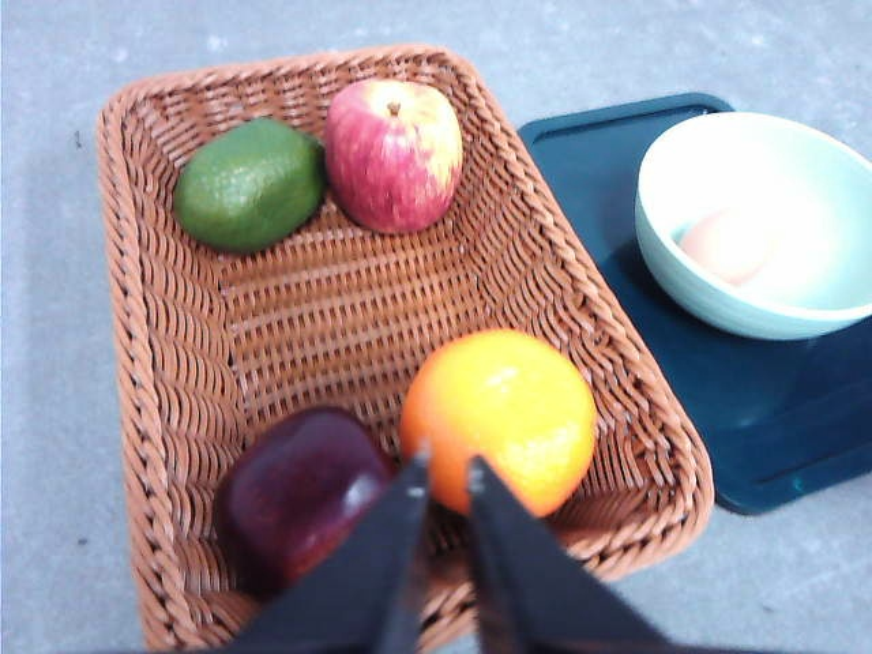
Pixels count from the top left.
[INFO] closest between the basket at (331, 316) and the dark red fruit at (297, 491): dark red fruit
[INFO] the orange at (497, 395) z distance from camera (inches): 8.9
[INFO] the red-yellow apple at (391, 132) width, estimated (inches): 2.6
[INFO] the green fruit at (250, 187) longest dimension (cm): 7.9
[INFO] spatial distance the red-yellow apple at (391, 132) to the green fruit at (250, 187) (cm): 7.1
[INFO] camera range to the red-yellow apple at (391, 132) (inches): 11.4
